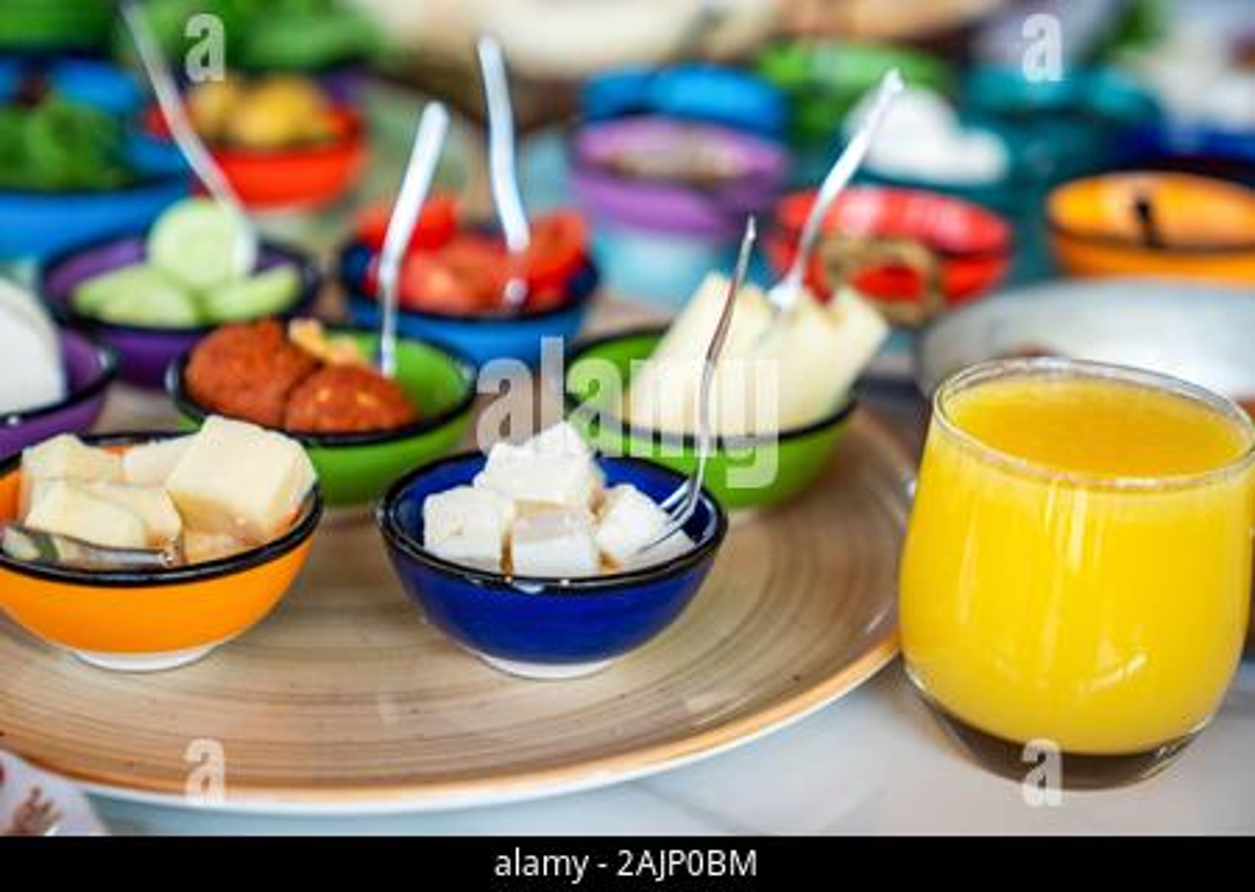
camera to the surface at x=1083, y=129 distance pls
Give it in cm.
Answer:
107.0 cm
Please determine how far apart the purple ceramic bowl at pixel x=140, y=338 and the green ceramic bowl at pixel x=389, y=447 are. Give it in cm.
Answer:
10.9 cm
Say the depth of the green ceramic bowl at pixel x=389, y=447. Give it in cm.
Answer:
75.2 cm
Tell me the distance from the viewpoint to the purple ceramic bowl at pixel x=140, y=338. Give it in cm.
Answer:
81.7 cm
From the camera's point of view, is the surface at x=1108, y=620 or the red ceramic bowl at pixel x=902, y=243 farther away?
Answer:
the red ceramic bowl at pixel x=902, y=243
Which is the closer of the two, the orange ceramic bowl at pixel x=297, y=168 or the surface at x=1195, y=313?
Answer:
the surface at x=1195, y=313
